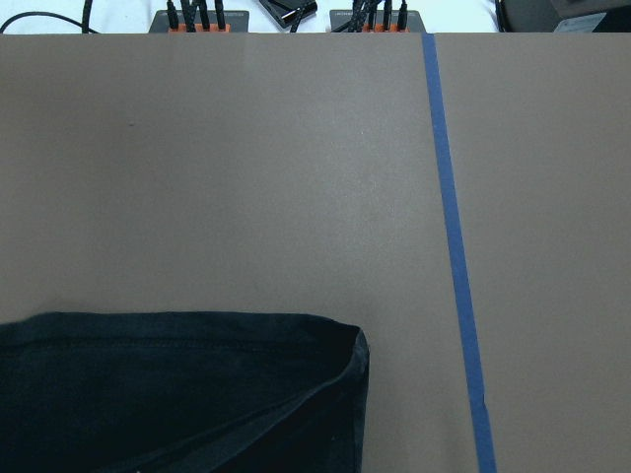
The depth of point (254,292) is 28 cm.
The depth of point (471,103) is 33 cm.
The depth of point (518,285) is 29 cm.
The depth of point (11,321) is 27 cm.
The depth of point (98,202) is 29 cm.
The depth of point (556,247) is 30 cm.
